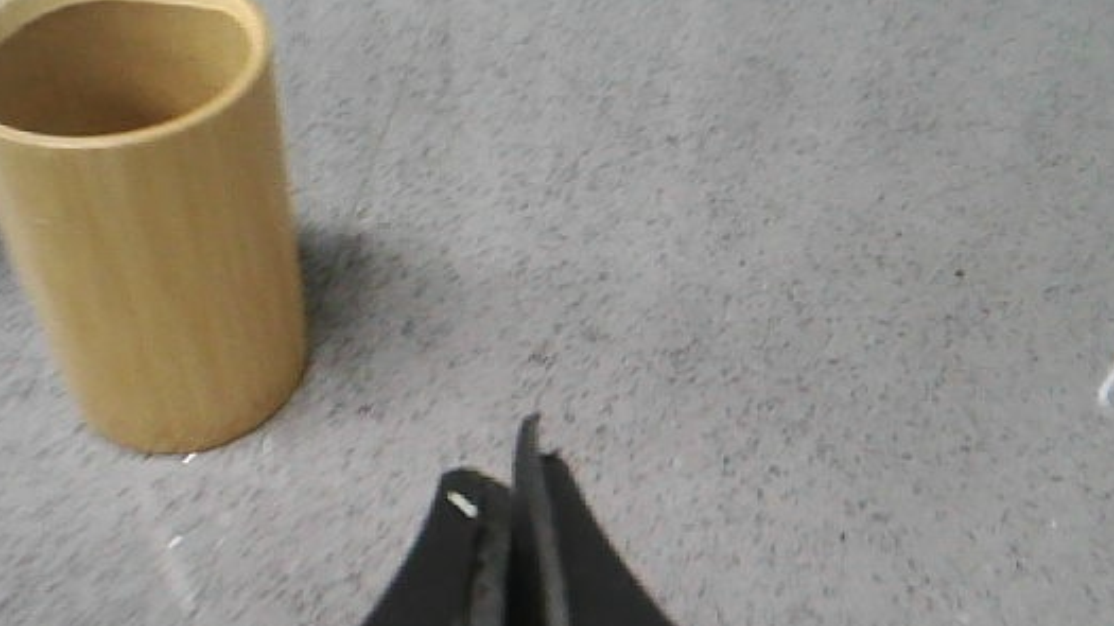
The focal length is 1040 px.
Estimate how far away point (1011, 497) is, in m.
0.335
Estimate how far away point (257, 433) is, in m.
0.345
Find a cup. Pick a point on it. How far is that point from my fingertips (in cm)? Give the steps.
Where the fingertips would meet: at (514, 546), depth ≈ 11.7 cm
Cup: at (109, 88), depth ≈ 32.1 cm
Ahead = object depth - fingertip depth = 32.1 - 11.7 = 20.4 cm
Right of the fingertips ≈ -11.9 cm
Down from the fingertips ≈ -8.5 cm
Total distance = √(ahead² + right² + down²) = √(20.4² + (-11.9)² + (-8.5)²) = 25.1 cm
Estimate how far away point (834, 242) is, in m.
0.411
